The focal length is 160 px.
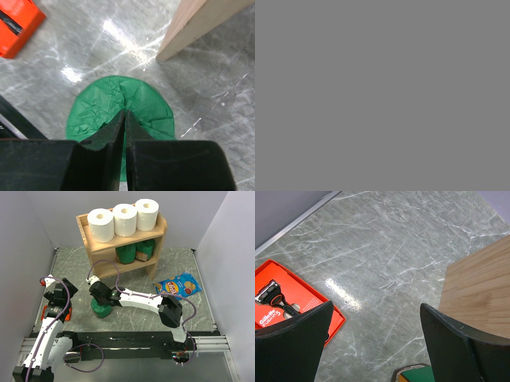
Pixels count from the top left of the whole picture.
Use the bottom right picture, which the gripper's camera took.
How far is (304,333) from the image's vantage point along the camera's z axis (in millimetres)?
97

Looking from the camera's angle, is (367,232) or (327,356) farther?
(367,232)

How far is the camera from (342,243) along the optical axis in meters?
0.335

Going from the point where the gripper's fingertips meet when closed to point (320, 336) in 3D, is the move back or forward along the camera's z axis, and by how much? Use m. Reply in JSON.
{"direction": "back", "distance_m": 0.029}

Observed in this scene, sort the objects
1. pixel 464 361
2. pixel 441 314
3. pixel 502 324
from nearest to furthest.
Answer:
pixel 464 361 → pixel 441 314 → pixel 502 324

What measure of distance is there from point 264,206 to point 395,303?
11.85 inches

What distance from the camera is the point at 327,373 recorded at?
278 millimetres

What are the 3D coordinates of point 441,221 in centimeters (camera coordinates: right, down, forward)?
(16.3, -18.0, 42.3)

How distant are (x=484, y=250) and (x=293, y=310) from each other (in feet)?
1.203

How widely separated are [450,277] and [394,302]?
148 millimetres

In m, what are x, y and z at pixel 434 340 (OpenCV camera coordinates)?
(0.036, 0.036, 0.107)

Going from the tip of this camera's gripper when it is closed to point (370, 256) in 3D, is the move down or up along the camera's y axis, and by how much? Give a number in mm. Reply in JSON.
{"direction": "up", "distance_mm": 87}

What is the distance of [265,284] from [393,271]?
9.62 inches

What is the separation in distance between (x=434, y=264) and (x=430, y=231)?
3.68 inches

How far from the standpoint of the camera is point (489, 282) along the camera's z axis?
255 millimetres

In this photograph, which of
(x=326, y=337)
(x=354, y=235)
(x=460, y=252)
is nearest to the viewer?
(x=326, y=337)

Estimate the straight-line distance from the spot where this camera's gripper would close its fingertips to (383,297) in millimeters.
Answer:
185

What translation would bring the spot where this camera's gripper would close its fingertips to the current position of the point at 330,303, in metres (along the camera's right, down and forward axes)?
(-0.042, -0.003, -0.005)

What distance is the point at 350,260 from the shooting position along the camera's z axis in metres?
0.332

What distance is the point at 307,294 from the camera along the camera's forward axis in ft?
0.925

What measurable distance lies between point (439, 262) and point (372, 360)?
0.919ft

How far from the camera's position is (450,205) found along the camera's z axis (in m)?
0.444

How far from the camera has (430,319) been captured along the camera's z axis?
0.118 meters

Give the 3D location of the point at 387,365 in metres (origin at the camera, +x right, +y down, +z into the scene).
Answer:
(0.010, 0.154, 0.308)

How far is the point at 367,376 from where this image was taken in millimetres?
294

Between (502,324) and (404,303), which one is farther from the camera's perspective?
(404,303)

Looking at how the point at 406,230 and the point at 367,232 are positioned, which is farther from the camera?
the point at 406,230
